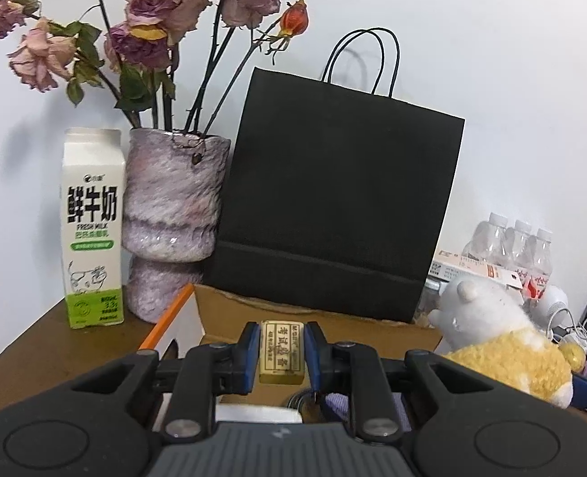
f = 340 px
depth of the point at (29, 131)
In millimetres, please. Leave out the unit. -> 429
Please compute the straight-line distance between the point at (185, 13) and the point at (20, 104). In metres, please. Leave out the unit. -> 0.430
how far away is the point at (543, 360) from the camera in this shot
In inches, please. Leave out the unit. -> 5.1
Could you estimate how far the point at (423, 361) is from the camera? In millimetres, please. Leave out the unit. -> 90
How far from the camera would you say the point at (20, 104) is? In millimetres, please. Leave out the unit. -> 414
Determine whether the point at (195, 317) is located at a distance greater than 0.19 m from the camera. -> yes
